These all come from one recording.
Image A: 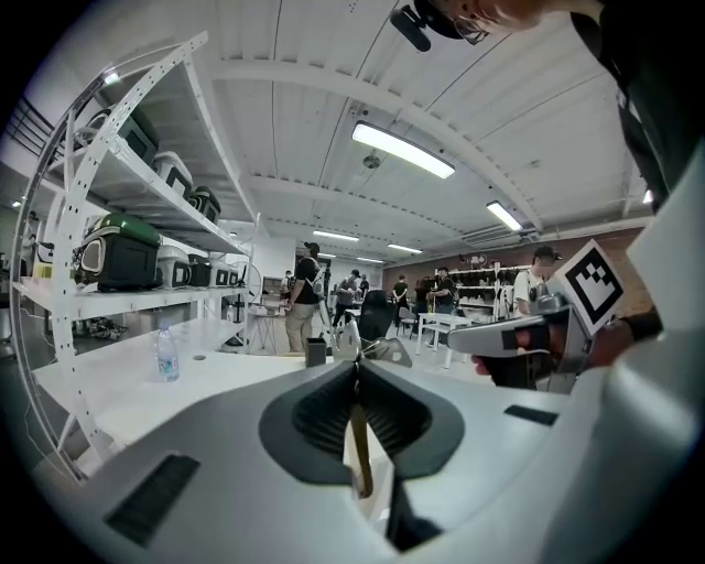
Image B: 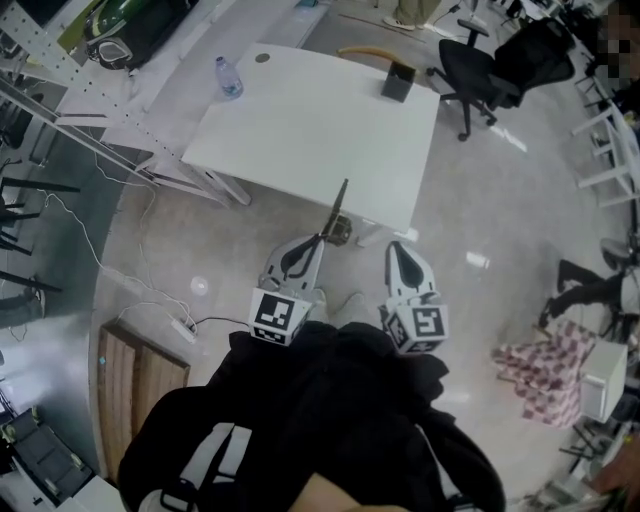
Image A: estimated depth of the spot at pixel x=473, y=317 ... 3.55 m
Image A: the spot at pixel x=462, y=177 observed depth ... 1.90 m
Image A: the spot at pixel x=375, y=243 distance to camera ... 4.69 m
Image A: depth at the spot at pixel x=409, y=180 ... 2.21 m
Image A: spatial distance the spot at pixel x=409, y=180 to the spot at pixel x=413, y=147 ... 1.06 m
